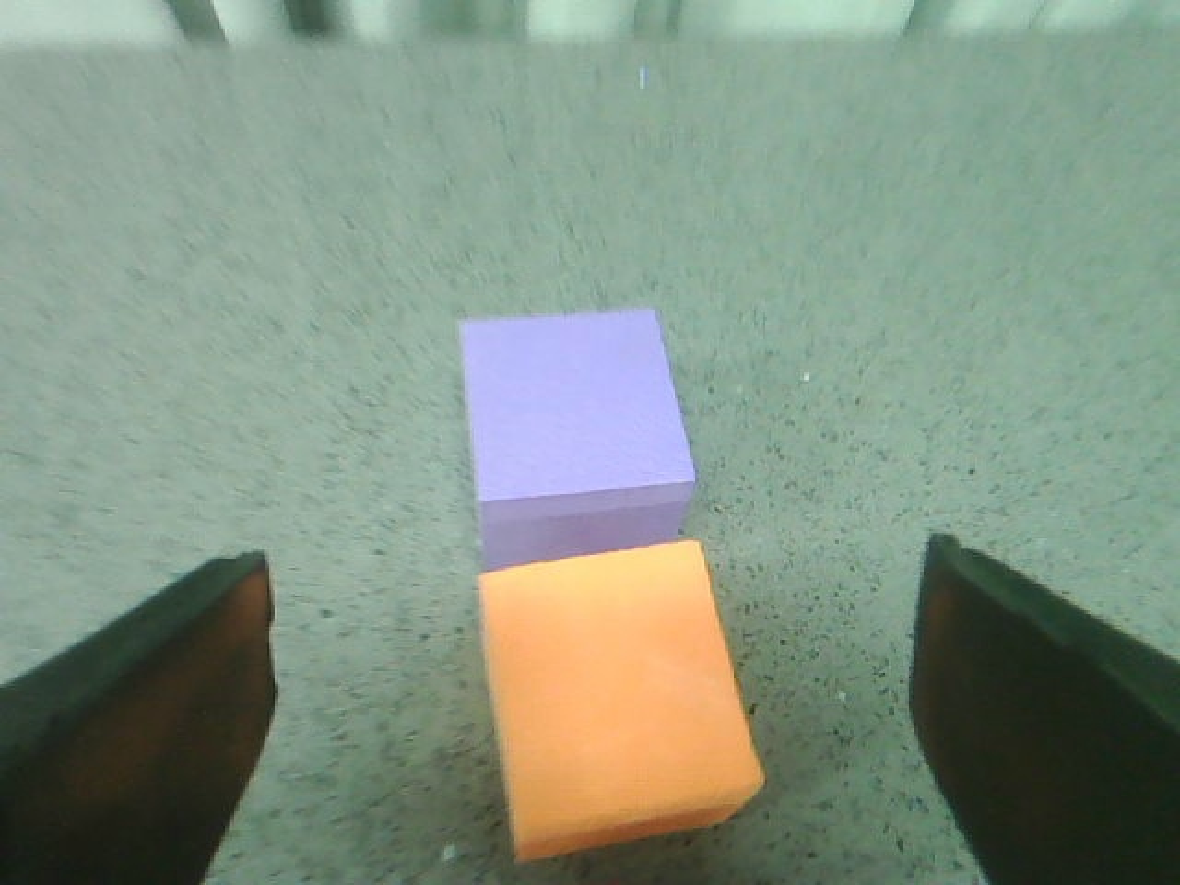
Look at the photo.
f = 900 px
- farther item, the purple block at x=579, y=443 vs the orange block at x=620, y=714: the purple block
